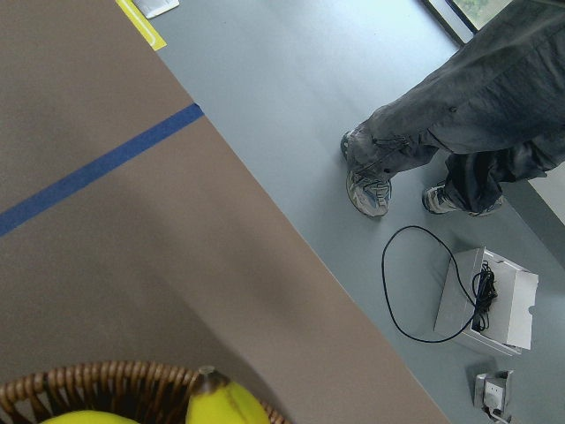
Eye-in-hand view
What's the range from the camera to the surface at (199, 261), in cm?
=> Looks like 23.4 centimeters.
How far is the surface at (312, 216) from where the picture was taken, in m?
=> It's 1.190 meters away.
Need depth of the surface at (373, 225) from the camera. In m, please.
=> Approximately 1.253 meters.
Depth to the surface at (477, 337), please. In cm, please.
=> Depth: 116.2 centimeters.
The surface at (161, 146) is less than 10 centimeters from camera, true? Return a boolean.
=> False
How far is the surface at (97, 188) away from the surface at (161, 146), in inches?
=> I get 1.7 inches.
